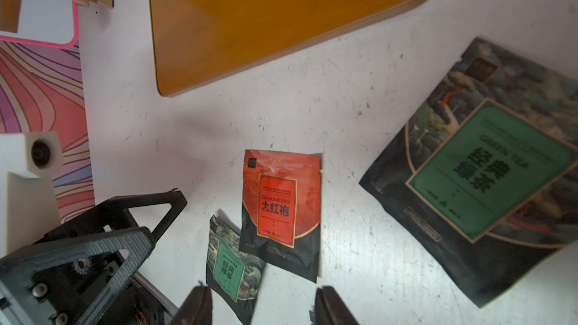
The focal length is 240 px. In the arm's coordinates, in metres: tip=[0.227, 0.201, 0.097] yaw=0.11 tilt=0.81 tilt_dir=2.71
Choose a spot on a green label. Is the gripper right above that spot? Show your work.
Green label: pixel (500, 159)
Going straight down, the gripper lands at: (359, 236)
Gap right in the image ≈ 0.065 m
Gap up in the image ≈ 0.051 m
Image right, in the arm's axes = (cos(yaw), sin(yaw)) = (cos(0.11), sin(0.11)) = (0.994, 0.110)
Image up, in the arm's axes = (-sin(yaw), cos(yaw)) = (-0.110, 0.994)
Move = gap right × image right + gap up × image up = 0.065 × (0.994, 0.110) + 0.051 × (-0.110, 0.994) = (0.059, 0.058) m
Goal = tip + move = (0.227, 0.201) + (0.059, 0.058) = (0.286, 0.259) m
Distance to move = √(0.059² + 0.058²) = 0.083 m
Lined up (within 0.02 m)? 0.083 ≥ 0.02, so no
